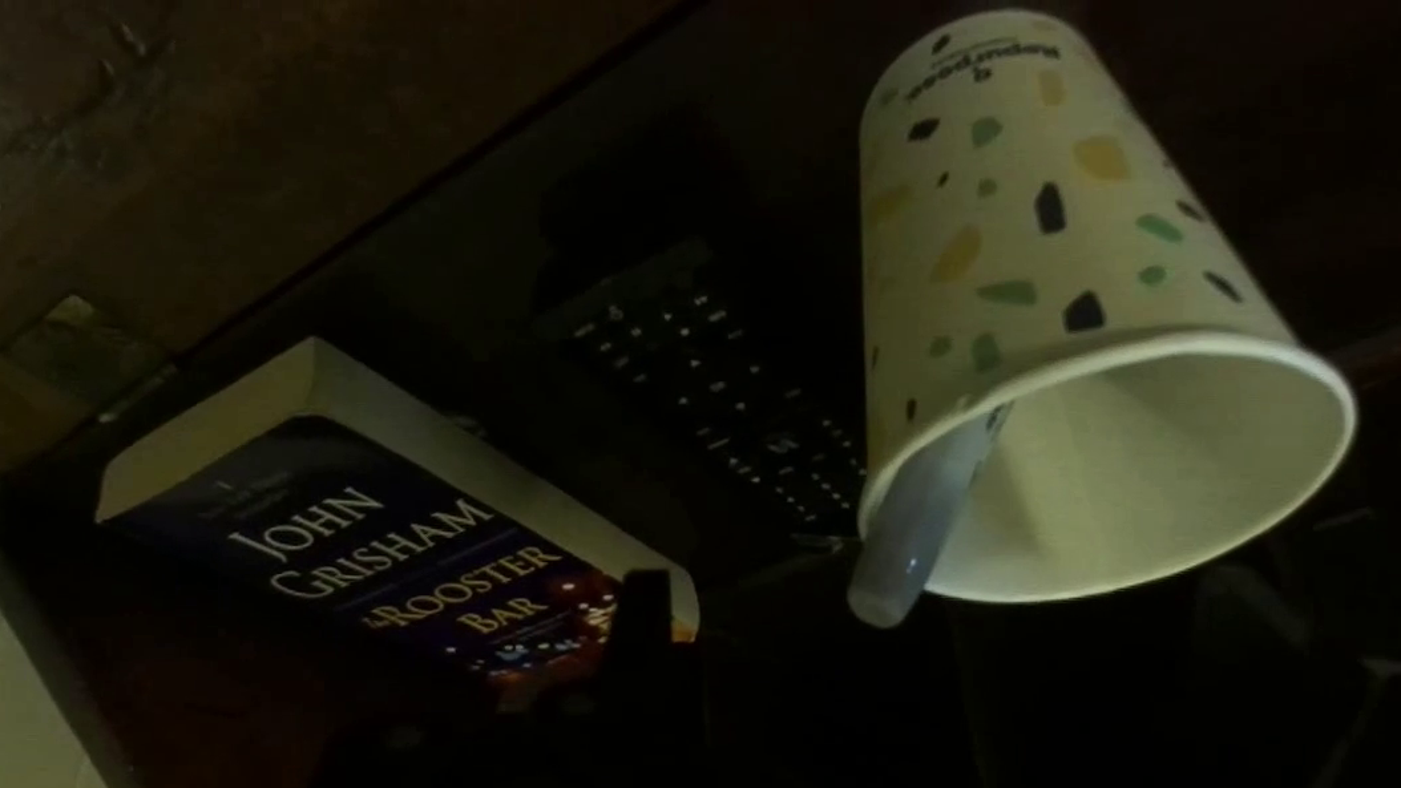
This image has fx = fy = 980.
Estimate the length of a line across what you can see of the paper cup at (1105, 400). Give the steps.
True size ≈ 10.9 cm
Edges: (1101, 594), (1113, 80)
Apparent size = sqrt((1113 - 1101)^2 + (594 - 80)^2) = 514 px
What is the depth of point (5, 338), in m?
0.28
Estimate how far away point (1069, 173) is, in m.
0.18
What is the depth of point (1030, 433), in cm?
22.4
